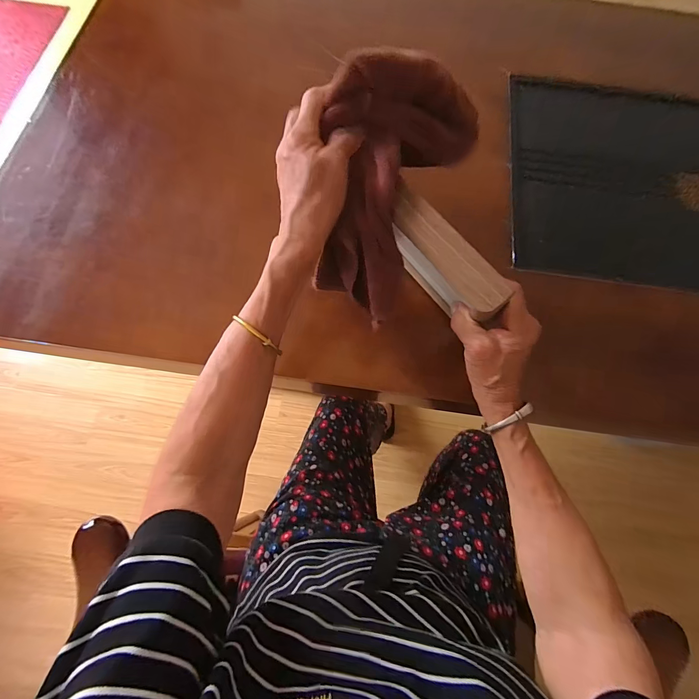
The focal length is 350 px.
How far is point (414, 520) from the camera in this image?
0.533 metres

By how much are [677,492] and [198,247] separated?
1840 mm

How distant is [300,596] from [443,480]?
38.2cm

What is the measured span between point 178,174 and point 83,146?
138mm

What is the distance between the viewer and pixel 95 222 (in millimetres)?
435

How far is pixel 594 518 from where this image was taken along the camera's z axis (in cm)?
162.9

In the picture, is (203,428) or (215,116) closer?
(203,428)

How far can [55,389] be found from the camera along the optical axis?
1003mm

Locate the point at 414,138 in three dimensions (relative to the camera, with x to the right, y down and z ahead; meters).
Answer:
(0.055, -0.181, 0.298)

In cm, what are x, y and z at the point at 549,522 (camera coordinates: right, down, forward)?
(17.6, 15.1, 30.4)

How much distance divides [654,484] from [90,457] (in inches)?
81.06

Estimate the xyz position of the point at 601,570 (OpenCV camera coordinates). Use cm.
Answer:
(20.4, 17.9, 28.1)

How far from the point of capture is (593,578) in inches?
11.07

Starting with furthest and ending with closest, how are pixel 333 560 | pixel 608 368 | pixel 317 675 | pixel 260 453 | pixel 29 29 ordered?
pixel 29 29 > pixel 260 453 > pixel 608 368 > pixel 333 560 > pixel 317 675

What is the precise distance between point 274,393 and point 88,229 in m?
0.661

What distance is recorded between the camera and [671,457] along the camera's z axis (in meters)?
1.342

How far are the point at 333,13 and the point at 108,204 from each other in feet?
1.705

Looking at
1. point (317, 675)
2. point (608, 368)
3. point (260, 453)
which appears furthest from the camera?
point (260, 453)

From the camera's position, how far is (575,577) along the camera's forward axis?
0.942ft

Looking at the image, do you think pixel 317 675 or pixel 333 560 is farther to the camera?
pixel 333 560

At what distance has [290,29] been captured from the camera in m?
0.612

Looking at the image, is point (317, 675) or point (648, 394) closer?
point (317, 675)

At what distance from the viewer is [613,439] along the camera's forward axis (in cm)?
154.8
